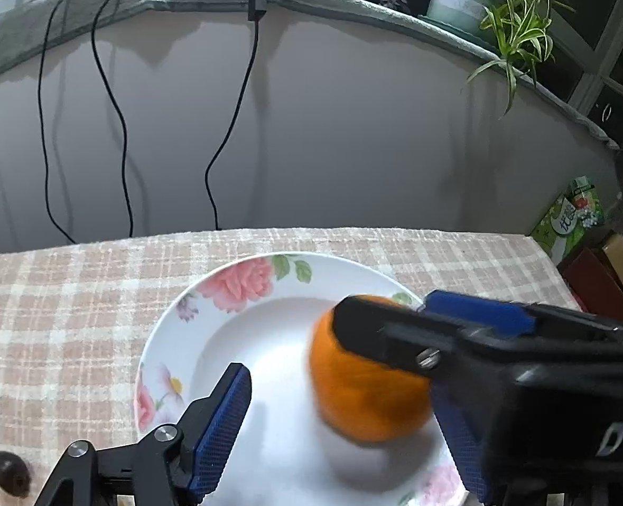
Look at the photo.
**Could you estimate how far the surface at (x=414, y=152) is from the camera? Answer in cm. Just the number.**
45.7

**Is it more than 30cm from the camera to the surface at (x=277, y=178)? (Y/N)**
Y

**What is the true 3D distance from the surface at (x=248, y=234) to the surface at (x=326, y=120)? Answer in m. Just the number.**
0.214

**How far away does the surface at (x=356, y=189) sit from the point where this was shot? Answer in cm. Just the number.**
48.7

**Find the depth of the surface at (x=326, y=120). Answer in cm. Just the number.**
39.0

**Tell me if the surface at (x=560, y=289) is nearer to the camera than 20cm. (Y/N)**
N

